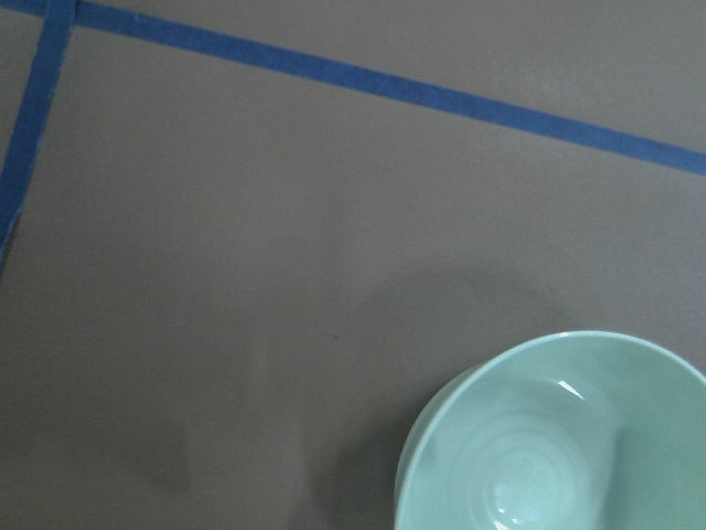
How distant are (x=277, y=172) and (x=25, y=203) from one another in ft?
0.283

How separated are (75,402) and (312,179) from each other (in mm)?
112

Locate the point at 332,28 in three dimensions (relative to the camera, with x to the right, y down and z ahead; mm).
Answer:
(-8, -93, 199)

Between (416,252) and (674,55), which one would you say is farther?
(674,55)

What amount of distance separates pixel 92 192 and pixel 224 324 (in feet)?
0.213

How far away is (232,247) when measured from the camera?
7.27 inches

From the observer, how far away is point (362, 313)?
19.0cm

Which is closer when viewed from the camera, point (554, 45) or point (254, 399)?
point (254, 399)

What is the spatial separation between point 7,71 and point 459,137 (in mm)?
166

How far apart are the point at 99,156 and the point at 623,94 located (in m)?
0.210

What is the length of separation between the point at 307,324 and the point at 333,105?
0.274 ft

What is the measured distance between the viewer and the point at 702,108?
8.79 inches

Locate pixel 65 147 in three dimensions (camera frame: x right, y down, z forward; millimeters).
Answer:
(-101, -42, 179)

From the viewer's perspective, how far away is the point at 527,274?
202mm

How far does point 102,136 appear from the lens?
7.14 inches

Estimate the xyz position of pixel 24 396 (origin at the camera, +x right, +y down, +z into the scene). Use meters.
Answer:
(-0.109, 0.043, 0.169)

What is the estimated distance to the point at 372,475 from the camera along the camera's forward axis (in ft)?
0.605

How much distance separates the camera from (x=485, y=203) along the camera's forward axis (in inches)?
7.95

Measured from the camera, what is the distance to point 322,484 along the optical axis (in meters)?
0.181

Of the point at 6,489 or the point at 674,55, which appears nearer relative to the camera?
the point at 6,489

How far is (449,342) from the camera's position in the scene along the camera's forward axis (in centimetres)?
19.4
